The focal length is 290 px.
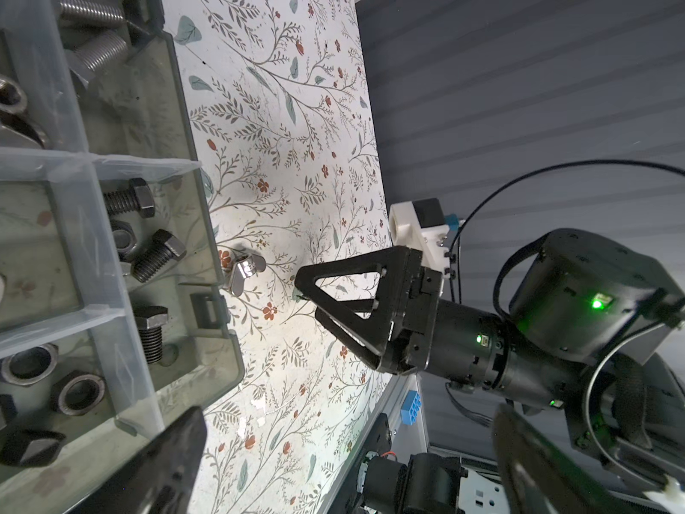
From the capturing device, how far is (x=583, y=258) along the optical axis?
0.175m

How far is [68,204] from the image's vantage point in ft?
0.527

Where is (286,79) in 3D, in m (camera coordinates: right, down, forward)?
(-0.068, -0.204, 0.356)

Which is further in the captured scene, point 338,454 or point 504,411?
point 338,454

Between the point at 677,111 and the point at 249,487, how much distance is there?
0.702 meters

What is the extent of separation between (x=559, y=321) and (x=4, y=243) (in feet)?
1.029

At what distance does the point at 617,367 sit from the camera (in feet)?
0.599

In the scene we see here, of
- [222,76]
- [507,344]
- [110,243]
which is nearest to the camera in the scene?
[110,243]

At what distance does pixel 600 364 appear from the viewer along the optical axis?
17.5cm

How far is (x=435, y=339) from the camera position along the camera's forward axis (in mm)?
206

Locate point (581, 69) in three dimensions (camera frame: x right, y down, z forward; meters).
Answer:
(0.371, -0.272, 0.440)

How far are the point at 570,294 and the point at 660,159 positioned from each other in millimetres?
450

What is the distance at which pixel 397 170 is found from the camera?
0.622 metres

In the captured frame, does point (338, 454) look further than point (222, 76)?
Yes

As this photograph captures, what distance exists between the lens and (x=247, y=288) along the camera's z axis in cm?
28.8

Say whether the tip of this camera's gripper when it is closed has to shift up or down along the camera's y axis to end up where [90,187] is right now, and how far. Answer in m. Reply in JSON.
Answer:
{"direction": "up", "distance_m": 0.083}

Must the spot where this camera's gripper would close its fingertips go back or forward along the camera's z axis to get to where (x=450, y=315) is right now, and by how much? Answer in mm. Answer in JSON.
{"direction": "forward", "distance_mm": 119}

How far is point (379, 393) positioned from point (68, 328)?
48.0 cm

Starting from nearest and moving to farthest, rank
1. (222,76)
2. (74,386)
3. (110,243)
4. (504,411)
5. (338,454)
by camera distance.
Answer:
(504,411), (110,243), (74,386), (222,76), (338,454)

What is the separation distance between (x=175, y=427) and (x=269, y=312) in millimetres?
231

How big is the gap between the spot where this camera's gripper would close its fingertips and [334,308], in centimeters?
10.3

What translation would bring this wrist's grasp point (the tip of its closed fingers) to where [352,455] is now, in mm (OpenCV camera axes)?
(15, 230, 342)

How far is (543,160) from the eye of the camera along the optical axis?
0.491m

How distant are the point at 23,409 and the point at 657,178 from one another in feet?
2.375

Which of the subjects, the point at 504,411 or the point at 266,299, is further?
the point at 266,299

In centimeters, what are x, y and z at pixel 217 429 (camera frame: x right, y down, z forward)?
(-10.7, 13.9, 25.1)

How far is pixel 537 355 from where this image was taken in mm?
200
